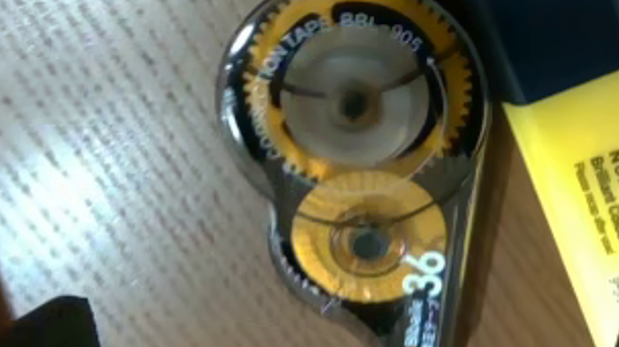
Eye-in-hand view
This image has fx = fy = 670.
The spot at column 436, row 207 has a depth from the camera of 12.0 cm.
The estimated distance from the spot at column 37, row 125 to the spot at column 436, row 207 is 8.1 cm.
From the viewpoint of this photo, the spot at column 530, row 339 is 14.7 cm away.
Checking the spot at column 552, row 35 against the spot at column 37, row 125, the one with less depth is the spot at column 552, row 35.
